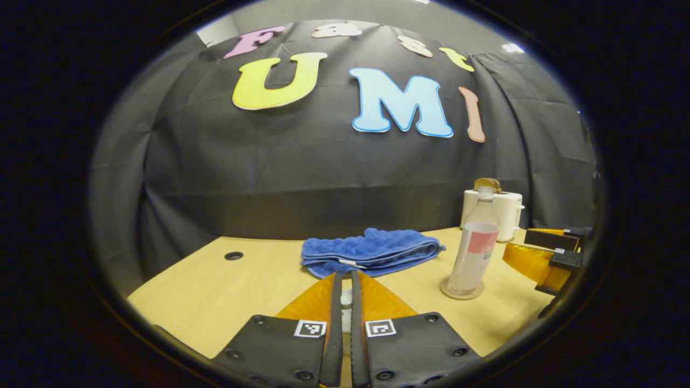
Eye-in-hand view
Operator: Which is more close to camera, the spot at 471,250 or the teapot lid @ 345,297? Answer in a sentence.
Robot: That's the teapot lid @ 345,297.
Operator: Let me check the distance from the spot at 383,216 to the teapot lid @ 345,297. Tell me briefly.
Robot: Just about 47.0 centimetres.
Operator: Do you think the spot at 442,166 or the spot at 482,213 is closer to the camera? Tell me briefly.
Robot: The spot at 482,213, it seems.
Operator: What's the depth of the spot at 296,87 in this frame? Tell me briefly.
Robot: 44.5 centimetres from the camera.
Operator: Depth of the spot at 322,172 from the viewer? Answer in a sentence.
Robot: That's 51.1 centimetres.
